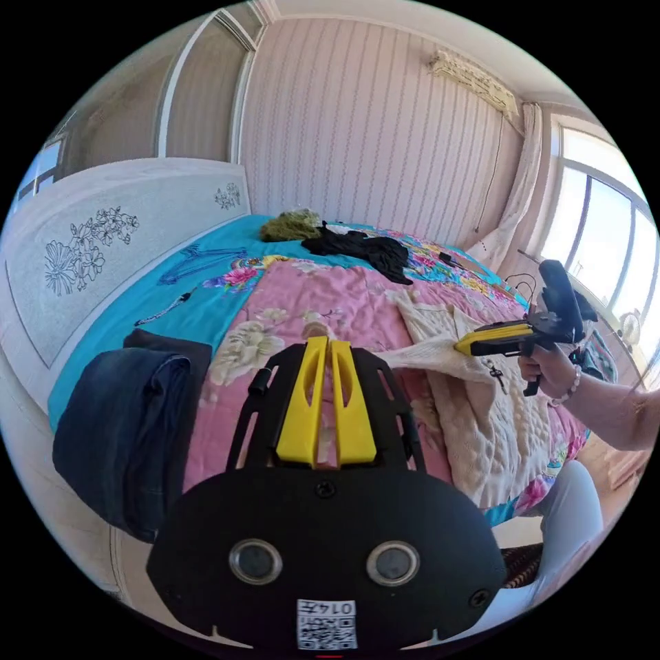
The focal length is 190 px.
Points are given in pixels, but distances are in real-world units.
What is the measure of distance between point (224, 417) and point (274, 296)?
36.9 centimetres

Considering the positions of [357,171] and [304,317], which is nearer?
[304,317]

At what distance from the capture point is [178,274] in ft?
1.981

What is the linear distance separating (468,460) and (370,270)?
28.41 inches

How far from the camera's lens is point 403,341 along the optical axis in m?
0.453

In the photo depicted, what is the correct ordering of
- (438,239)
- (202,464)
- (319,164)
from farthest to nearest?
(438,239) → (319,164) → (202,464)

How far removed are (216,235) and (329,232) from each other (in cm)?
66.3

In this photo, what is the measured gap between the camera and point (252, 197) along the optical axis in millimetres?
1451

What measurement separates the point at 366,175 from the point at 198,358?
1.841m

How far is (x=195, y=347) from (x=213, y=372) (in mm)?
65

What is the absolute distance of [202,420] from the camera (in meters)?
0.244

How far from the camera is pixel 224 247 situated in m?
0.837

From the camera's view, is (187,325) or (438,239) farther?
(438,239)

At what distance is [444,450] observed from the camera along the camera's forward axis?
0.246 meters

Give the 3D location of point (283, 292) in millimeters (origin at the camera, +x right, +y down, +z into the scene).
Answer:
(-136, -110, 558)

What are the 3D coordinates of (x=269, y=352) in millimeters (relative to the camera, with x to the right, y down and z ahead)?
(-121, 43, 375)

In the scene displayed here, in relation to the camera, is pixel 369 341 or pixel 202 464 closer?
pixel 202 464

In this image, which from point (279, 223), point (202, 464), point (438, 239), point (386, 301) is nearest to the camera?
point (202, 464)

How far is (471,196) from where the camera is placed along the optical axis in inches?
54.25

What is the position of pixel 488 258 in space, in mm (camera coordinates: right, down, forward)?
(1675, -779, 1570)

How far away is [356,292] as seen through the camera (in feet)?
1.927

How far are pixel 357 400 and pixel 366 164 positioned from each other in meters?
1.924

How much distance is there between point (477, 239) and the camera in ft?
5.463
